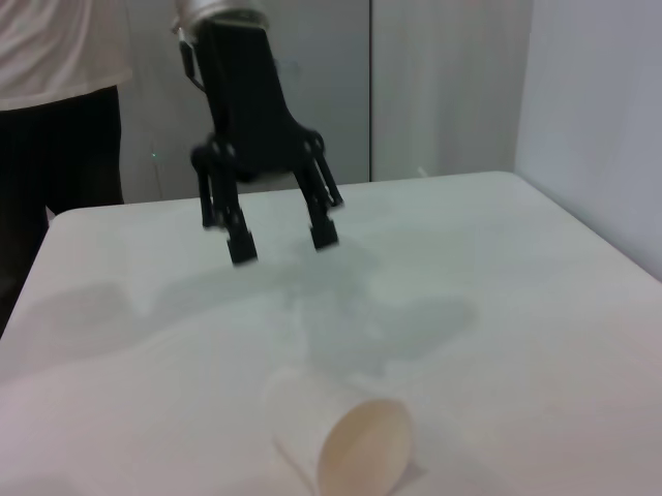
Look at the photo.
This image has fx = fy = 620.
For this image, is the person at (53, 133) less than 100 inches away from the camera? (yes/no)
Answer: Yes
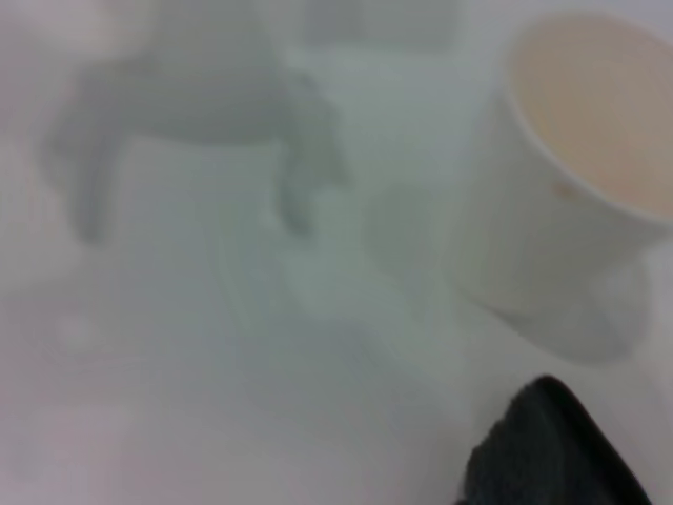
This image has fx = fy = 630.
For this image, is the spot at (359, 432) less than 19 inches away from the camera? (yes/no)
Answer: Yes
